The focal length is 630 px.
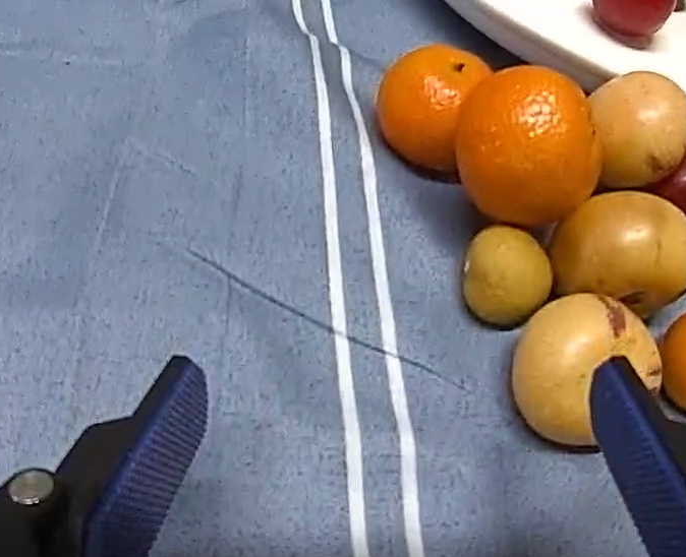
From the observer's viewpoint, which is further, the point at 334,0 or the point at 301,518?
the point at 334,0

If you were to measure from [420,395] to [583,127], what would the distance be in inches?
3.32

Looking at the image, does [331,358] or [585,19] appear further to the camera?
[585,19]

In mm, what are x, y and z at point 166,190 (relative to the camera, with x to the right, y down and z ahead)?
(-55, -26, 189)

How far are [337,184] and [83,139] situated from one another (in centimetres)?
8.8

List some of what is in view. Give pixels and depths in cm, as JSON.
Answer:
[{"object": "pale speckled fruit", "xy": [574, 382], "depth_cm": 14.2}]

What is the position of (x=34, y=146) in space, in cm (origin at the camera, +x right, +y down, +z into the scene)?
(-10.6, -4.2, 19.1)

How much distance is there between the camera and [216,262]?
177mm

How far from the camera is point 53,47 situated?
22.0 cm

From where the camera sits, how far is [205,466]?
0.146 meters

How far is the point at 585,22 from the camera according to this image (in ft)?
0.891

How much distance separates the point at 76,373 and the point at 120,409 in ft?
0.051

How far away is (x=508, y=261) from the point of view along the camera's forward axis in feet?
0.540

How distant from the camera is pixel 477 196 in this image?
0.167 m

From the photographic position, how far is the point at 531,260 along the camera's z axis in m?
0.165

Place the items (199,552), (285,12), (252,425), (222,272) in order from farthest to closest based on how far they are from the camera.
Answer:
1. (285,12)
2. (222,272)
3. (252,425)
4. (199,552)

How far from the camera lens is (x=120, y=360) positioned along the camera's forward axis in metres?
0.157

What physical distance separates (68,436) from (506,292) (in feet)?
0.395
